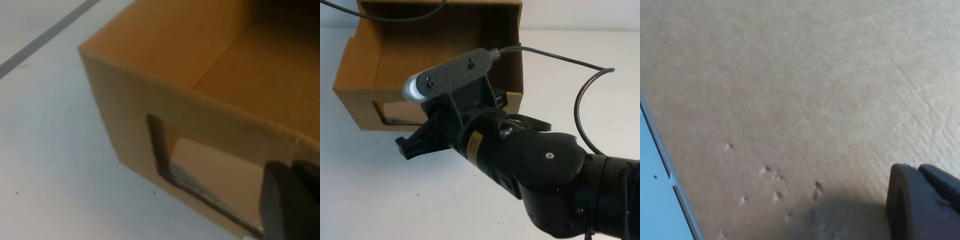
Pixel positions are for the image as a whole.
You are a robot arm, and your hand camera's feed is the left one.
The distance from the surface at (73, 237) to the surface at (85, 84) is two hundred eighty-six millimetres.
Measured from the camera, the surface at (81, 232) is three hundred eighty-nine millimetres away.
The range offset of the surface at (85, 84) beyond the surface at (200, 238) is two hundred twelve millimetres.
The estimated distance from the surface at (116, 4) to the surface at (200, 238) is six hundred twenty-two millimetres.
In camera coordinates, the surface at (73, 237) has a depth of three hundred eighty-four millimetres.
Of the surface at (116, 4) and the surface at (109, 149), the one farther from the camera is the surface at (116, 4).
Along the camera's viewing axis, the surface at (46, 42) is seven hundred millimetres out.
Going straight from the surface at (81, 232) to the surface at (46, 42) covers four hundred forty-three millimetres.
